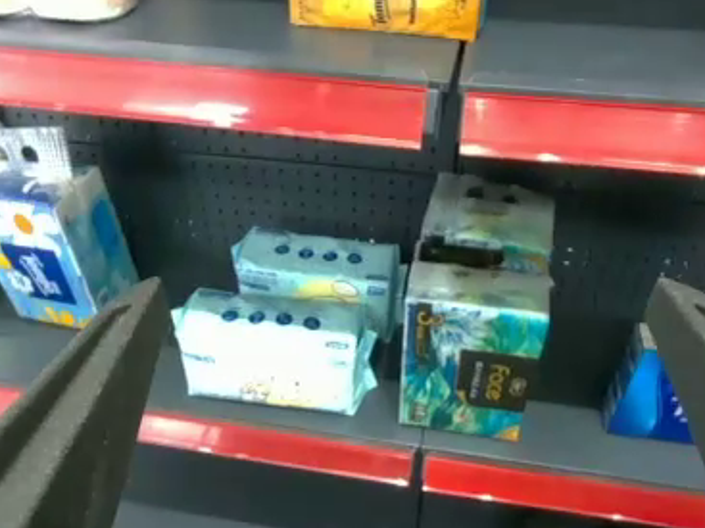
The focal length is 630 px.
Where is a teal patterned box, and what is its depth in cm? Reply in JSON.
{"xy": [473, 308], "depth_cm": 58.0}
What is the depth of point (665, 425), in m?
0.677
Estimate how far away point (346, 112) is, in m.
0.428
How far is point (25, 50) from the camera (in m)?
0.454
